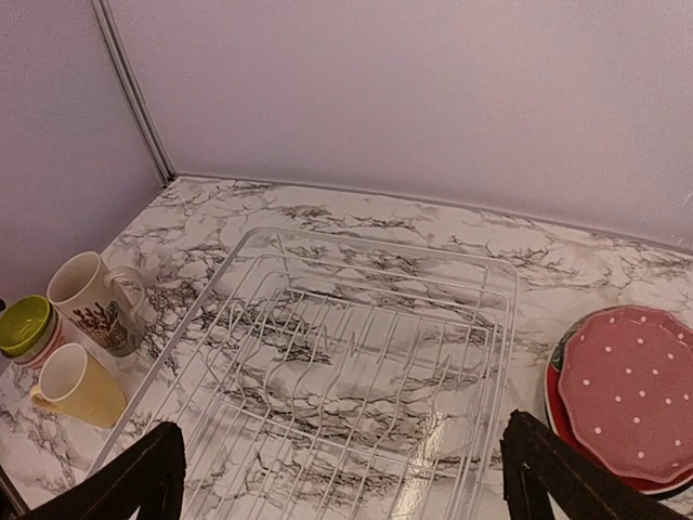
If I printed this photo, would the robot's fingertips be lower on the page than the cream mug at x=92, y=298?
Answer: yes
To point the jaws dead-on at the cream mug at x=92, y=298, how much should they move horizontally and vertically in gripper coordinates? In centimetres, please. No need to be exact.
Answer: left by 30 cm / down by 13 cm
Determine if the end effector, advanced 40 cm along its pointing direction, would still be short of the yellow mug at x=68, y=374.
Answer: no
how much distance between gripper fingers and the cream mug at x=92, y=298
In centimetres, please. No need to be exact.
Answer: about 42 cm
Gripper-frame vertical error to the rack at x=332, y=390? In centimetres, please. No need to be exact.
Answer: down by 22 cm
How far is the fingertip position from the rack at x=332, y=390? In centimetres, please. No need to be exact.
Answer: about 32 cm
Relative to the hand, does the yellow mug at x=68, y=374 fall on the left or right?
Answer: left
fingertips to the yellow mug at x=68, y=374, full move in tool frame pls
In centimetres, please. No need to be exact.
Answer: left by 33 cm / down by 20 cm / forward by 20 cm
